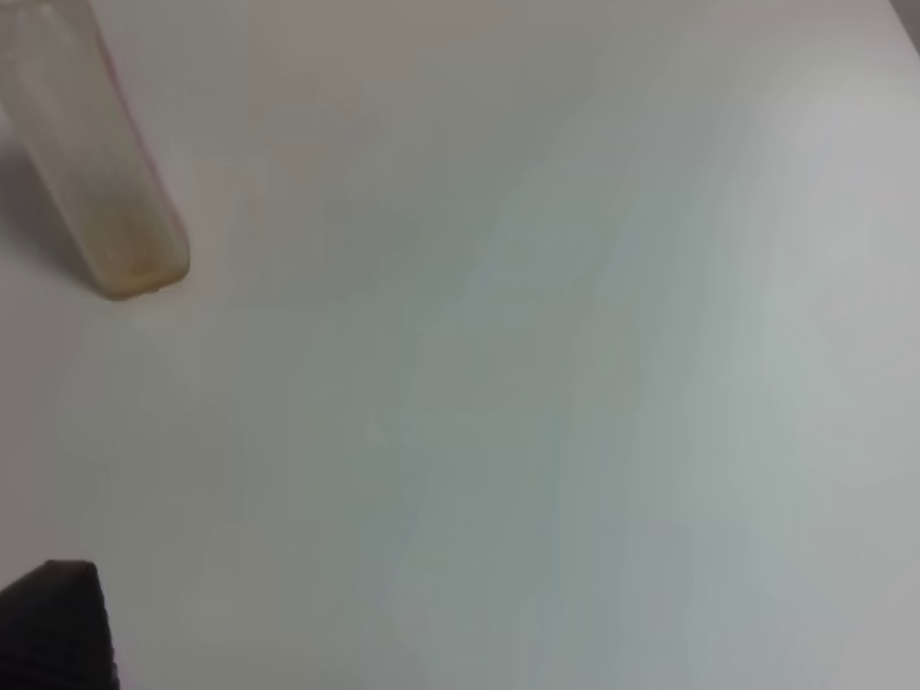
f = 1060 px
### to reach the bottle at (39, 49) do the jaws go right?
Nope

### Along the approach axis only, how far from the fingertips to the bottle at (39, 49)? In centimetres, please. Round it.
28 cm in the pointing direction.

